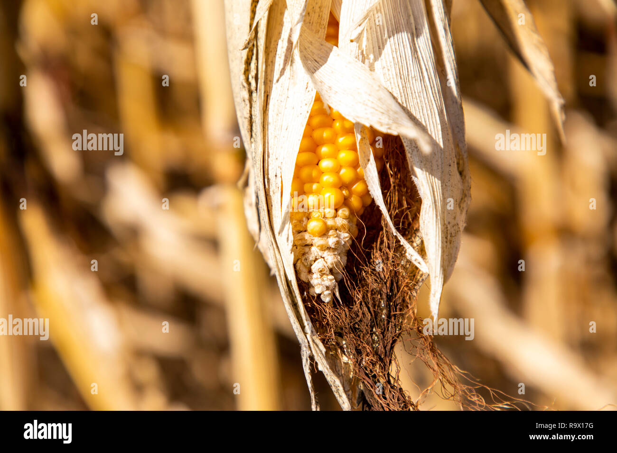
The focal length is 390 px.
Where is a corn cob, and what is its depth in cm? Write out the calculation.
Location: (327, 192)
Endpoints: (322, 300), (335, 19)
Size in the image = sqrt((335 - 322)**2 + (300 - 19)**2) = 281 px
True size ~ 12.0 cm
Distance from the camera = focal length * true size / size in the image = 390 * 12.0 / 281 = 16.7 cm
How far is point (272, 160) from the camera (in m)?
0.17
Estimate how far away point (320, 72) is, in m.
0.15
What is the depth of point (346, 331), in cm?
17.8
